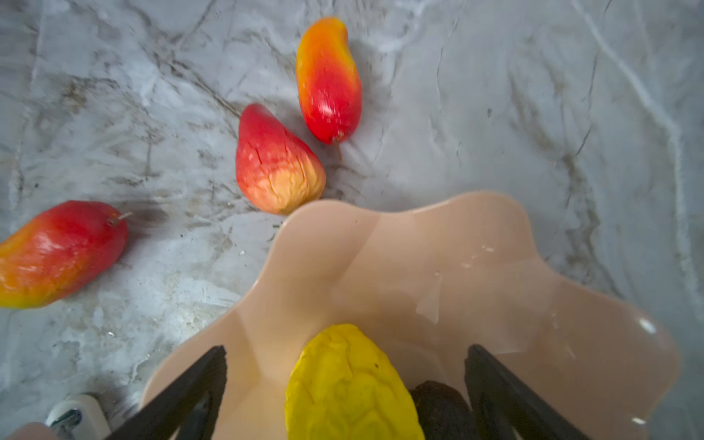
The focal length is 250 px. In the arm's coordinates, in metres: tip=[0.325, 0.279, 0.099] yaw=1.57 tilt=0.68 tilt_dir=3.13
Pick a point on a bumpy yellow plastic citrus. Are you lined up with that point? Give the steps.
Bumpy yellow plastic citrus: at (348, 396)
Spot straight below the gripper: (343, 336)
Gap right in the picture ≈ 0.002 m
Gap up in the picture ≈ -0.017 m
Picture right, in the arm's axes = (cos(yaw), sin(yaw)) = (cos(1.57), sin(1.57)) = (0.001, 1.000)
Picture up, in the arm's axes = (-sin(yaw), cos(yaw)) = (-1.000, 0.001)
Move = gap right × picture right + gap up × picture up = 0.002 × (0.001, 1.000) + (-0.017) × (-1.000, 0.001) = (0.017, 0.002) m
Target = tip + move = (0.325, 0.279) + (0.017, 0.002) = (0.342, 0.281) m
Distance to move = √(0.017² + 0.002²) = 0.017 m
Lined up (within 0.02 m)? 0.017 < 0.02, so yes
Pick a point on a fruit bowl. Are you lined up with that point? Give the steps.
Fruit bowl: at (438, 277)
Spot straight below the gripper: (343, 336)
Gap right in the picture ≈ 0.061 m
Gap up in the picture ≈ 0.028 m
Picture right, in the arm's axes = (cos(yaw), sin(yaw)) = (cos(1.57), sin(1.57)) = (0.001, 1.000)
Picture up, in the arm's axes = (-sin(yaw), cos(yaw)) = (-1.000, 0.001)
Move = gap right × picture right + gap up × picture up = 0.061 × (0.001, 1.000) + 0.028 × (-1.000, 0.001) = (-0.028, 0.061) m
Target = tip + move = (0.325, 0.279) + (-0.028, 0.061) = (0.297, 0.340) m
Distance to move = √((-0.028)² + 0.061²) = 0.067 m
Lined up (within 0.02 m)? 0.067 ≥ 0.02, so no
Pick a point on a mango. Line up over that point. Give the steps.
Mango: at (279, 170)
Spot straight below the gripper: (343, 336)
Gap right in the picture ≈ -0.036 m
Gap up in the picture ≈ 0.084 m
Picture right, in the arm's axes = (cos(yaw), sin(yaw)) = (cos(1.57), sin(1.57)) = (0.001, 1.000)
Picture up, in the arm's axes = (-sin(yaw), cos(yaw)) = (-1.000, 0.001)
Move = gap right × picture right + gap up × picture up = -0.036 × (0.001, 1.000) + 0.084 × (-1.000, 0.001) = (-0.084, -0.036) m
Target = tip + move = (0.325, 0.279) + (-0.084, -0.036) = (0.241, 0.243) m
Distance to move = √((-0.084)² + (-0.036)²) = 0.091 m
Lined up already (within 0.02 m)? 0.091 ≥ 0.02, so no
